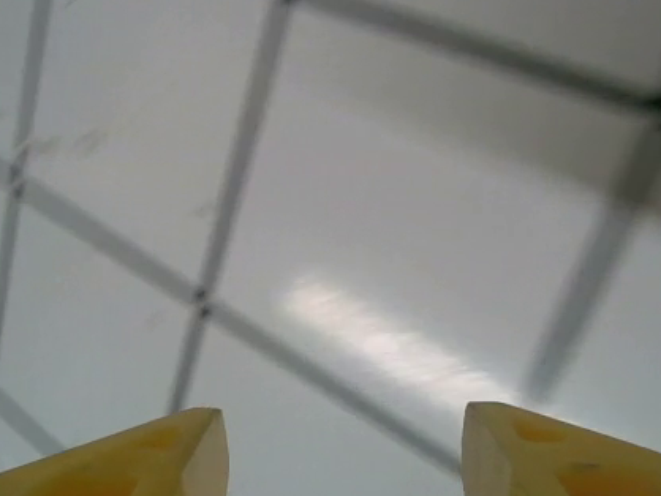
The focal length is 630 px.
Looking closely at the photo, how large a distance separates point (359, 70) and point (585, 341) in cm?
8.5

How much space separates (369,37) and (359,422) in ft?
0.344

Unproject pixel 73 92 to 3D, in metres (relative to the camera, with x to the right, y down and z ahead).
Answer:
(-0.089, -0.054, 0.213)

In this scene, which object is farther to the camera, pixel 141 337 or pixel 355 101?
pixel 141 337

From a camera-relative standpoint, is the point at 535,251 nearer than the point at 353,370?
Yes

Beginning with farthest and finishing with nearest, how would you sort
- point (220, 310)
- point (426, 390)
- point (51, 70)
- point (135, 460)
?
point (51, 70) > point (220, 310) > point (426, 390) > point (135, 460)

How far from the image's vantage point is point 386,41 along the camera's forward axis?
152 mm

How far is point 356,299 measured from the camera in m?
0.171

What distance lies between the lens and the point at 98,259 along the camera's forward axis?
8.74 inches

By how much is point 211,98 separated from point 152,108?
0.024 m

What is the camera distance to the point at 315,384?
18.4cm

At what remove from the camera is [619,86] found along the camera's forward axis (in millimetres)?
129

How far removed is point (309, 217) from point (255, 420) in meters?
0.069

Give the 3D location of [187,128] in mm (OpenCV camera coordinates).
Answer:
(-44, -37, 190)

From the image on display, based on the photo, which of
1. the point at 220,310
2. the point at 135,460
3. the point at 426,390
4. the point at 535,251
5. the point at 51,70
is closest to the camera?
the point at 135,460

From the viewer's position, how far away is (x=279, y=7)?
0.166 meters

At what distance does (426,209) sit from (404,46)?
4.1 cm

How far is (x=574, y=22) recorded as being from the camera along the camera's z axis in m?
0.130

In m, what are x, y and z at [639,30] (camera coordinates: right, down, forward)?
(0.063, -0.045, 0.125)

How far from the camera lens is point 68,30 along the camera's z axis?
0.685 feet

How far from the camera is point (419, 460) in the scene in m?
0.171

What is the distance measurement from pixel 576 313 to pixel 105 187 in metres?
0.155

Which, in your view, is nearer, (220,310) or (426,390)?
(426,390)
